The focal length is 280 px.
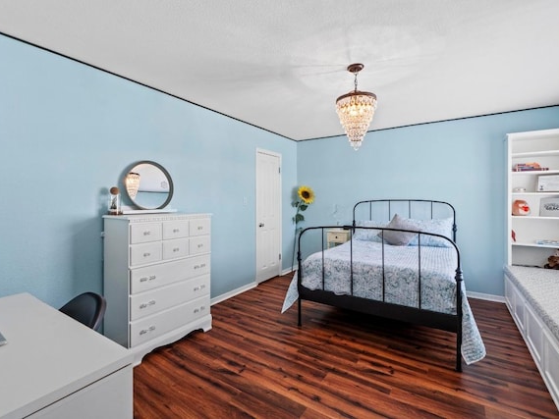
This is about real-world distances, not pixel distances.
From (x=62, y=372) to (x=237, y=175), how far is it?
3.27 metres

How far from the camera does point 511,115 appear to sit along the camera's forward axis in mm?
3617

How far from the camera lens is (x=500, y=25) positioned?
185 cm

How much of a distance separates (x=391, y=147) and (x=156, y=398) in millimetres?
4285

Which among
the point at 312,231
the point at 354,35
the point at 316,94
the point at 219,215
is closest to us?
the point at 354,35

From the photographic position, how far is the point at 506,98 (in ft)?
10.4

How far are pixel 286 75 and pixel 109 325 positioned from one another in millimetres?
2727

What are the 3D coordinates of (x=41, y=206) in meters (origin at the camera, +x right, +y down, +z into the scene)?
(-1.82, -0.02, 2.07)

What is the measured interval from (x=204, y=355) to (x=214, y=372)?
0.89ft

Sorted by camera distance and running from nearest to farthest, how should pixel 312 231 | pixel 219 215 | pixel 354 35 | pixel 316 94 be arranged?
pixel 354 35
pixel 316 94
pixel 219 215
pixel 312 231

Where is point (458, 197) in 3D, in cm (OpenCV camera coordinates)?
(251, -17, 394)

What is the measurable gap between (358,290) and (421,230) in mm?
1503

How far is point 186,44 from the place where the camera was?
2054 millimetres

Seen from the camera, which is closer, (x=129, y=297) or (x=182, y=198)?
(x=129, y=297)

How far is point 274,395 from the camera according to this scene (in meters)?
1.88

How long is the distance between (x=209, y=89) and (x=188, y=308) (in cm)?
222

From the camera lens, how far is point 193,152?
3.29m

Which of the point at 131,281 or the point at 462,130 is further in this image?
the point at 462,130

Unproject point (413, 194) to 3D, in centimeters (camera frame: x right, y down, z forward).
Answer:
(203, -22, 425)

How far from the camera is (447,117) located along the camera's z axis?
3.85m

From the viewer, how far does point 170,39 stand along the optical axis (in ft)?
6.53

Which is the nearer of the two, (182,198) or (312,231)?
(182,198)

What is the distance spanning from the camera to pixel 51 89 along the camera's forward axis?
213 cm
